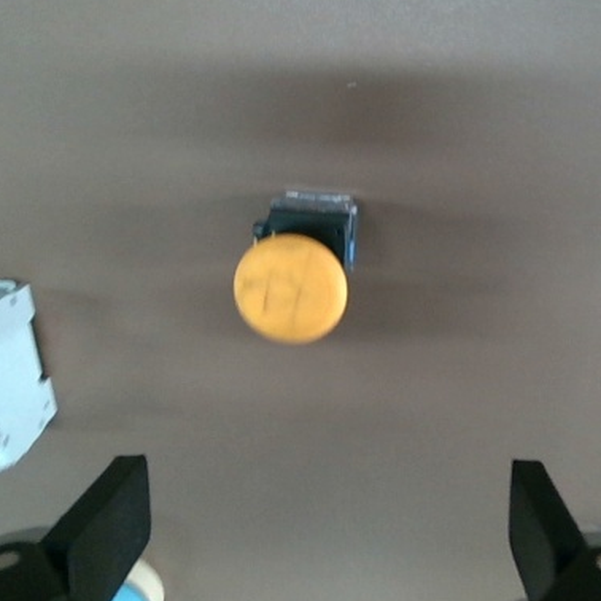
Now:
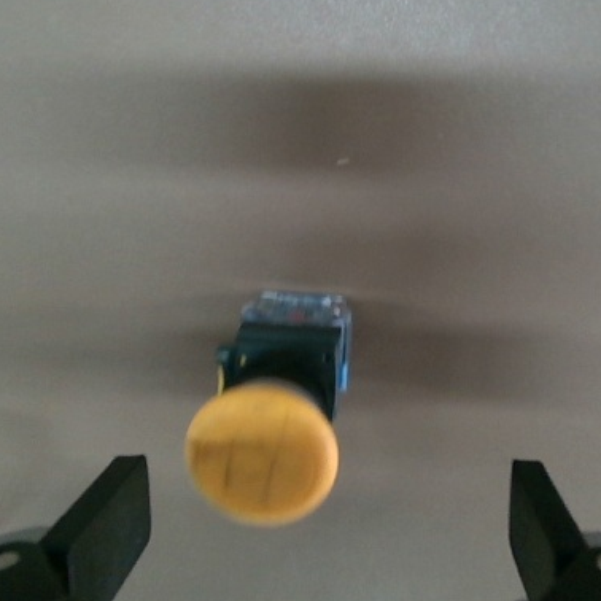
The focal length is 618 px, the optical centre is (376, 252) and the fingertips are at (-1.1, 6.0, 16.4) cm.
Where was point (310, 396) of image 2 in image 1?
[327, 248]
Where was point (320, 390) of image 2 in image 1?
[333, 250]
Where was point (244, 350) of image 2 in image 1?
[273, 226]
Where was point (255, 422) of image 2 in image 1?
[286, 258]
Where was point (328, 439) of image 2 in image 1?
[340, 274]
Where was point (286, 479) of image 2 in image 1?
[309, 304]
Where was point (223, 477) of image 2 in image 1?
[262, 303]
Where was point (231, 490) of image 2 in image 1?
[268, 313]
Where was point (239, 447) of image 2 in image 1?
[274, 278]
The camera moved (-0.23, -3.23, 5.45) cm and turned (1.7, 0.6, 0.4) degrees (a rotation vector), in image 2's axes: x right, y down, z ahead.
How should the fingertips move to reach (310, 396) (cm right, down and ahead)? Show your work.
In image 1: (327, 248)
Lens distortion: small
Corrected for the turn = (327, 248) rotated by (-1.7, -0.6, -0.4) degrees = (321, 267)
Parallax in y = 267 - 396 = -129 px
Pixels from centre = 267 - 252 = 15 px
Depth = (focal length * move down - pixels from centre * move ahead) / parallax = (618 * (-3.23) - 15 * 5.45) / (-129) = (-1996.14 - 81.75) / (-129) = -2077.89 / (-129) = 16.1 cm
Right of the camera = (x - centre x) * depth / focal length = (310 - 376) * 16.1 / 618 = -1.7 cm
Down from the camera = (y - centre y) * depth / focal length = (396 - 252) * 16.1 / 618 = 3.8 cm
Offset = (right, down, depth) - fingertips = (-1.7, 3.8, 16.1) - (-1.1, 6.0, 16.4) = (-0.6, -2.2, -0.3) cm
Would closing now pinch that exact spot? no
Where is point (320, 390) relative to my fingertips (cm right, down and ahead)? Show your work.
In image 1: (333, 250)
Lens distortion: small
Corrected for the turn = (333, 250) rotated by (-1.7, -0.6, -0.4) degrees = (327, 269)
Parallax in y = 269 - 390 = -121 px
Pixels from centre = 269 - 252 = 17 px
Depth = (focal length * move down - pixels from centre * move ahead) / parallax = (618 * (-3.23) - 17 * 5.45) / (-121) = (-1996.14 - 92.65) / (-121) = -2088.79 / (-121) = 17.3 cm
Right of the camera = (x - centre x) * depth / focal length = (320 - 376) * 17.3 / 618 = -1.6 cm
Down from the camera = (y - centre y) * depth / focal length = (390 - 252) * 17.3 / 618 = 3.9 cm
Offset = (right, down, depth) - fingertips = (-1.6, 3.9, 17.3) - (-1.1, 6.0, 16.4) = (-0.5, -2.1, 0.9) cm
Would closing now pinch that exact spot? no
